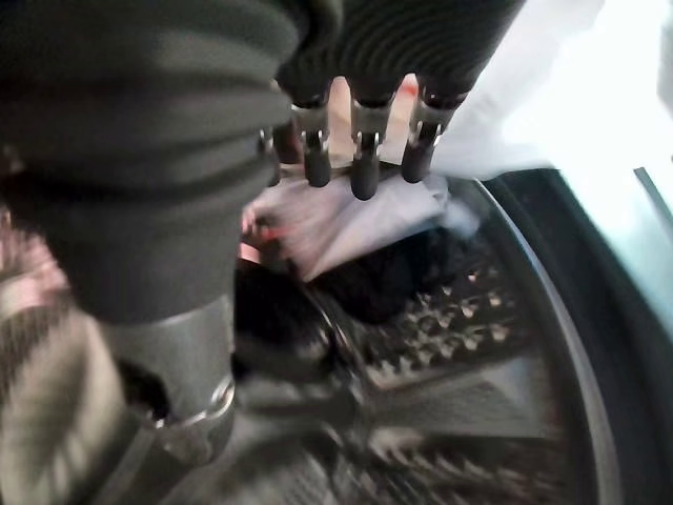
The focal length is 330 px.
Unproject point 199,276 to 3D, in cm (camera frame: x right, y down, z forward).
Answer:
(-2.2, 0.1, 6.0)

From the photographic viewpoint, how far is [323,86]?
0.327 ft

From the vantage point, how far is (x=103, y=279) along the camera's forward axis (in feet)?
0.177

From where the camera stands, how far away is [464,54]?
77 mm

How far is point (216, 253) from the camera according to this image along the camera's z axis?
0.060 meters

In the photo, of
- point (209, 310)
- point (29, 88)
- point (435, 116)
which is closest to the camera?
point (29, 88)

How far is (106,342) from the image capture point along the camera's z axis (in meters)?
0.065

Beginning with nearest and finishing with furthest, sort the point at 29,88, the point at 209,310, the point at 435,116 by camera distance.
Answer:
the point at 29,88 → the point at 209,310 → the point at 435,116

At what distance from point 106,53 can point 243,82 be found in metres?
0.018

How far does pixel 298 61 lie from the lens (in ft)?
0.250

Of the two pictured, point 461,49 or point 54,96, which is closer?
point 54,96

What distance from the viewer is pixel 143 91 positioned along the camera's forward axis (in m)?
0.040

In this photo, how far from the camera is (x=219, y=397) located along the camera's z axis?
0.080m

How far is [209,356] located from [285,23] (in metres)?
0.063

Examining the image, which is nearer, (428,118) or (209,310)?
(209,310)

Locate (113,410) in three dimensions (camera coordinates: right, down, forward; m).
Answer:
(-0.091, 0.062, 0.146)

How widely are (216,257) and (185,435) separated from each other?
0.049m

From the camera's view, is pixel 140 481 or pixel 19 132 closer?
pixel 19 132

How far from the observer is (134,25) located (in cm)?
3.6

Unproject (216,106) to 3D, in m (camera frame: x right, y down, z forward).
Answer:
(-0.014, -0.022, 0.046)

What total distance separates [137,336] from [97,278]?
0.045 feet
